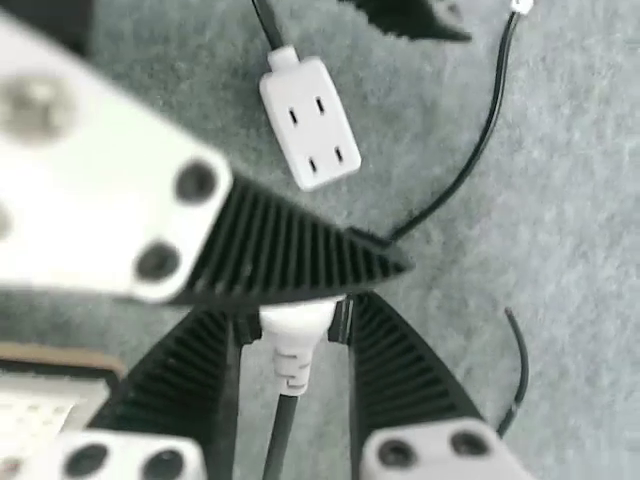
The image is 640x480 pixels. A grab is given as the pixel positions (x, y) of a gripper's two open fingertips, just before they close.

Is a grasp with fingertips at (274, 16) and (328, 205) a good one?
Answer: Yes

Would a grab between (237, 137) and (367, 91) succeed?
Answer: Yes

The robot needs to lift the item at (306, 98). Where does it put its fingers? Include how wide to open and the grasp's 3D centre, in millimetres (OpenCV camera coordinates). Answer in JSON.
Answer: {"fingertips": [[248, 138], [356, 93]], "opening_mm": 53, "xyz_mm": [-12, -57, 205]}

